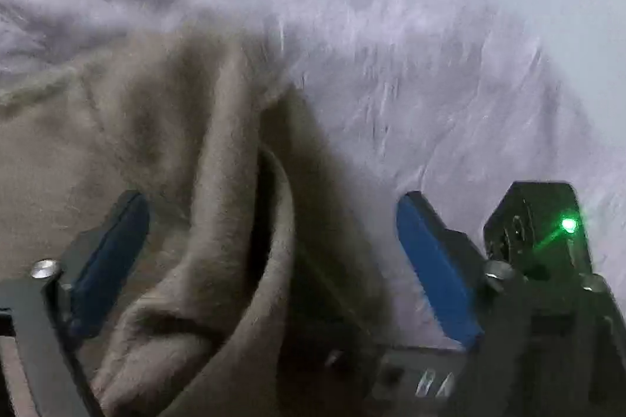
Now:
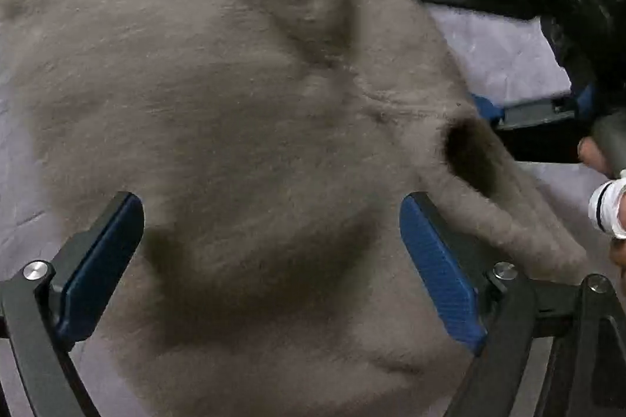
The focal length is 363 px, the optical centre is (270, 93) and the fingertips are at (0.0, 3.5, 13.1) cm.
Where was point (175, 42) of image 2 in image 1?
[45, 217]
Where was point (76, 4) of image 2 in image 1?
out of view
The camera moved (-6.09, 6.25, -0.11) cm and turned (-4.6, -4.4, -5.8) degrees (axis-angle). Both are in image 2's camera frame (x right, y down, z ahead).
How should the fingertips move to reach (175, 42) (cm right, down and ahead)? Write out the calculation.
In image 1: (45, 217)
Lens distortion: too large to triangulate
Depth by eye ≈ 17.5 cm
Right of the camera = (x - centre x) * depth / focal length = (175 - 270) * 17.5 / 363 = -4.6 cm
Down from the camera = (y - centre y) * depth / focal length = (42 - 93) * 17.5 / 363 = -2.5 cm
From the fingertips = (right, down, depth) - fingertips = (-4.6, -2.5, 17.5) - (0.0, 3.5, 13.1) = (-4.6, -6.0, 4.4) cm
If I closed now, would that point be between the fingertips? no
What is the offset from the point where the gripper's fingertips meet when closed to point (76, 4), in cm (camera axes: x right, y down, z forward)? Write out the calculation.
In image 1: out of view, so can't triangulate
Depth by eye ≈ 18.6 cm
Right of the camera ≈ -11.4 cm
Down from the camera ≈ -5.2 cm
From the fingertips = (right, down, depth) - fingertips = (-11.4, -5.2, 18.6) - (0.0, 3.5, 13.1) = (-11.4, -8.7, 5.5) cm
If I closed now, would that point be between the fingertips? no
